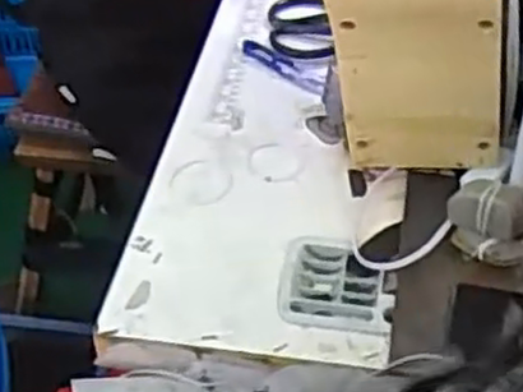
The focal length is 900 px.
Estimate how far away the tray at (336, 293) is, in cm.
71.5
